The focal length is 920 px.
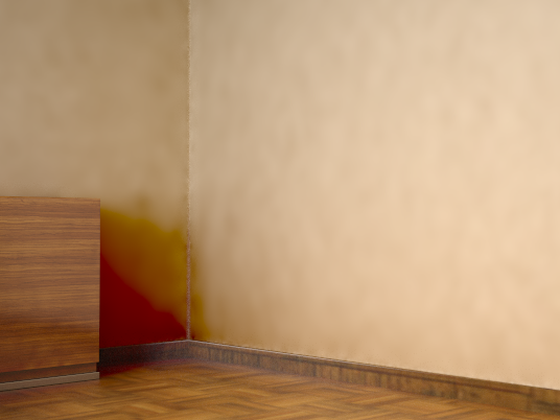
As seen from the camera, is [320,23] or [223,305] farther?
[223,305]

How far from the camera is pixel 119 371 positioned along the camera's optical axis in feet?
16.4

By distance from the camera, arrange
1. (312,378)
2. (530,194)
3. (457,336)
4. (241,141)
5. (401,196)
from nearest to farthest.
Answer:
1. (530,194)
2. (457,336)
3. (401,196)
4. (312,378)
5. (241,141)

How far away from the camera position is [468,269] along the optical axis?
3850mm

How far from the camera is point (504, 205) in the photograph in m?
3.70

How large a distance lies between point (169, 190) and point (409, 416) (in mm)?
2429

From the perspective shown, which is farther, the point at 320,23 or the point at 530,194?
the point at 320,23

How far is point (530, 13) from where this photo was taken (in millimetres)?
3604

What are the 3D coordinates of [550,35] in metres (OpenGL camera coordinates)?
(1.06, 0.69, -3.53)

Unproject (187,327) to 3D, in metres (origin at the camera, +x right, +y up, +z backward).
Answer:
(-0.54, -0.69, -5.55)

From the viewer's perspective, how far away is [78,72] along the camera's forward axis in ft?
17.0

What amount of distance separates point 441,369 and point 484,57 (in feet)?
4.42

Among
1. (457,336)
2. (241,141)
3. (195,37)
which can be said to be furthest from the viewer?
(195,37)

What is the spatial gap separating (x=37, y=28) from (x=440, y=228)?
8.12 feet

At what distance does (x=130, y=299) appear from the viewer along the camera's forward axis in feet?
17.5

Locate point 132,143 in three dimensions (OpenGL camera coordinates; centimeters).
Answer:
(-83, 38, -536)

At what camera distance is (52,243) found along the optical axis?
459cm

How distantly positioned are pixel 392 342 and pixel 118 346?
5.82 ft

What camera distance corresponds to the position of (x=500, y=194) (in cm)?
371

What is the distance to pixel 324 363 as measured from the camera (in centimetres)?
457

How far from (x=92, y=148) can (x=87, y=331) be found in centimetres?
107

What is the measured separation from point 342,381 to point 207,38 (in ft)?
7.26
